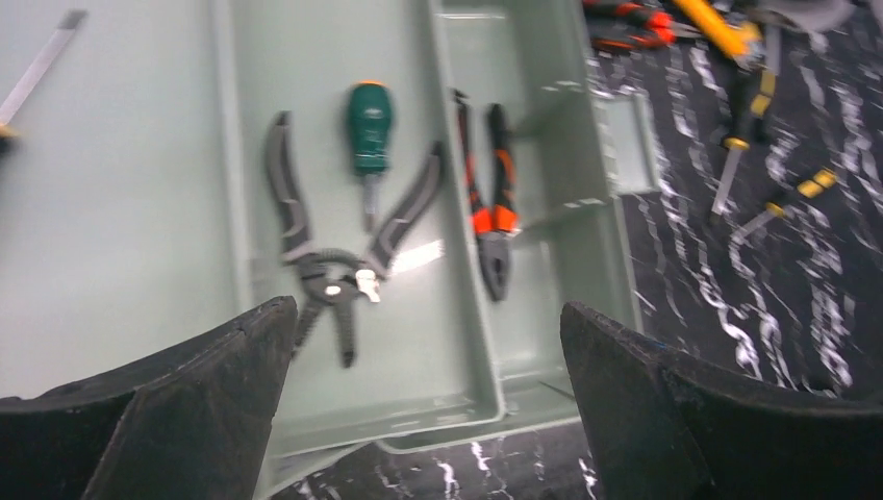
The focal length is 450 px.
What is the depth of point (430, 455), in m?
0.414
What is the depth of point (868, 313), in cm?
51.4
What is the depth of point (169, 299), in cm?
22.7
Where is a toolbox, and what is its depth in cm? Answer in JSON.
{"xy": [157, 252], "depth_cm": 22.9}
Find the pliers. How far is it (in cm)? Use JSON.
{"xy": [495, 223], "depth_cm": 43.6}
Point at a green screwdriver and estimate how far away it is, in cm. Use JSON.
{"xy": [369, 109], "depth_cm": 29.3}
